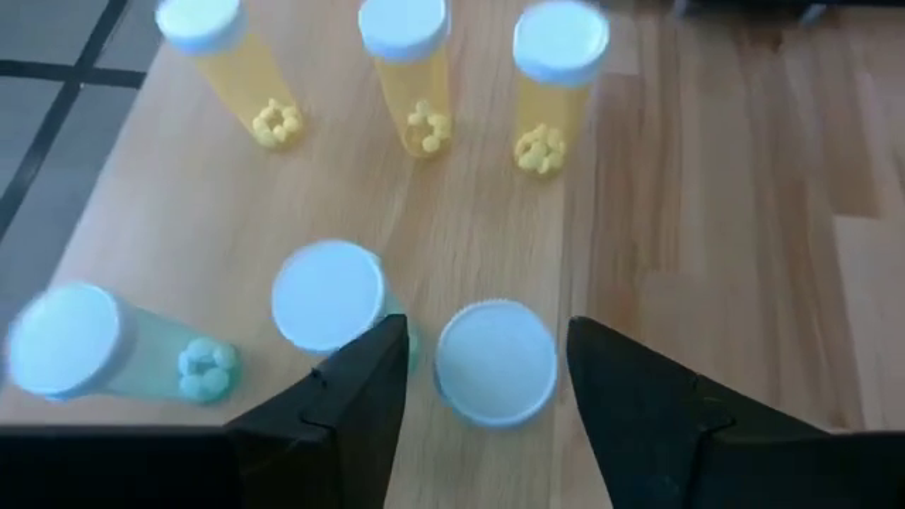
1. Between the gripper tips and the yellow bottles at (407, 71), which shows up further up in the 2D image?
In the 2D image, the yellow bottles at (407, 71) appears further up.
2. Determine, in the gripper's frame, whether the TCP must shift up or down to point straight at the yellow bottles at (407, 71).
It's up.
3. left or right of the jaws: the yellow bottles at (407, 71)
Left, I think.
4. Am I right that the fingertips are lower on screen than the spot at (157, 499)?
No.
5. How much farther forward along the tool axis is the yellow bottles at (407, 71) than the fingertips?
Roughly 5.3cm ahead of the tips.
